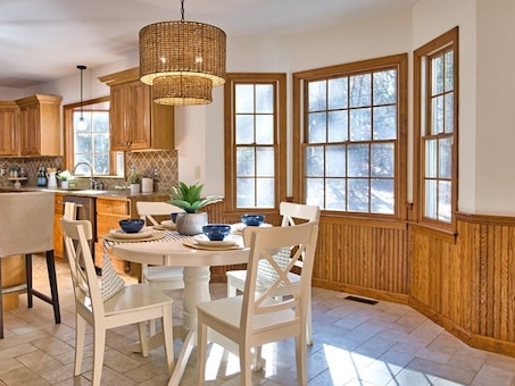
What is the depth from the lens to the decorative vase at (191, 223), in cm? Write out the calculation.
Edges: (175, 223), (207, 223)
True size parallel to the image plane: about 20.7 cm
Apparent size = 207 - 175 = 32 px
Focal length: about 440 px
Distance = focal length * true size / apparent size = 440 * 20.7 / 32 = 284.6 cm
